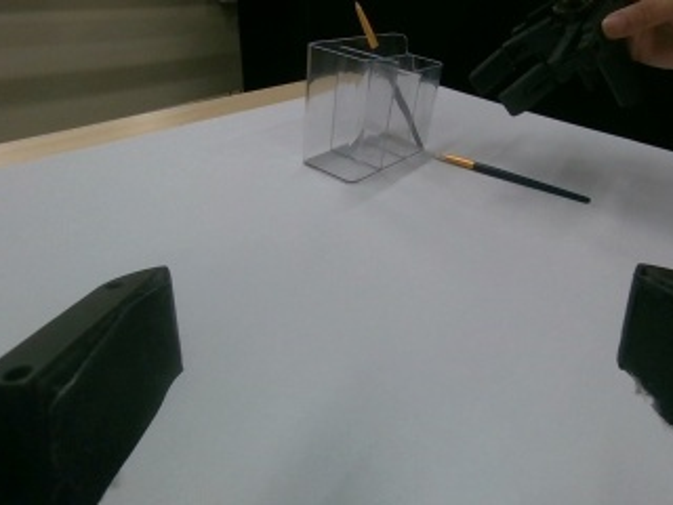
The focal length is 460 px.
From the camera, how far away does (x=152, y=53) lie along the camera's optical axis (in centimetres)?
159.9

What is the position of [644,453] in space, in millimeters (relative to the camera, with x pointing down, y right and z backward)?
(90, 138, -197)

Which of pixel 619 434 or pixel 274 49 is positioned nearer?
pixel 619 434

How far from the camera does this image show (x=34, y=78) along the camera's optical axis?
1.348 meters

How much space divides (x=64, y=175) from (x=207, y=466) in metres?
0.272

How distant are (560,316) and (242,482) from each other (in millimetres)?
202

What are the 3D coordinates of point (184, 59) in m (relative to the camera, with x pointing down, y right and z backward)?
(-0.713, -0.563, -1.707)

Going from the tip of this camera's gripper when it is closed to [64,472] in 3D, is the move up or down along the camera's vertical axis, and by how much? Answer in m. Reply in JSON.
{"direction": "down", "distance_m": 0.022}

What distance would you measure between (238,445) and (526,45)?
40.4 cm

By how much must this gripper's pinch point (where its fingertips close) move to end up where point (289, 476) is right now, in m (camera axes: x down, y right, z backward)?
(0.078, -0.032, -0.061)

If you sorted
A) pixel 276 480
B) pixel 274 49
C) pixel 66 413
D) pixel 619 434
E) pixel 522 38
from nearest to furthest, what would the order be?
pixel 66 413
pixel 276 480
pixel 619 434
pixel 522 38
pixel 274 49

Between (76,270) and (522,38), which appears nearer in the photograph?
(76,270)

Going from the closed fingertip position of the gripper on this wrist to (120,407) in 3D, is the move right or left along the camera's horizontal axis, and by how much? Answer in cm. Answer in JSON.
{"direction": "left", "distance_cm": 4.9}

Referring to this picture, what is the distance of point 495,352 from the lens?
23.9 centimetres

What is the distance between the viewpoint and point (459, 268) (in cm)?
29.9

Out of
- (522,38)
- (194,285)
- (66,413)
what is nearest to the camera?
(66,413)

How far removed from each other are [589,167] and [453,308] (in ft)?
1.014

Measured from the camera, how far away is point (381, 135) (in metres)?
0.387

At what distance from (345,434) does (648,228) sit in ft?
1.085

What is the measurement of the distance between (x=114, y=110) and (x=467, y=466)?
5.606ft

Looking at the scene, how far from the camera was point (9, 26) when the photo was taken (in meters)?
1.250

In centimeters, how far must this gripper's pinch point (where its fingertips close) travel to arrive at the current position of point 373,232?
21.4

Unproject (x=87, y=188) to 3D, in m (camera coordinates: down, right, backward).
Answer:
(-0.047, -0.181, -0.338)

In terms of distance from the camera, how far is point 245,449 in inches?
7.16

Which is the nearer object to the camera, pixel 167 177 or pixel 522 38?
pixel 167 177

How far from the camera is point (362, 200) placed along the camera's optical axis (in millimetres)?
363

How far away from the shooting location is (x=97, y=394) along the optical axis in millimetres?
68
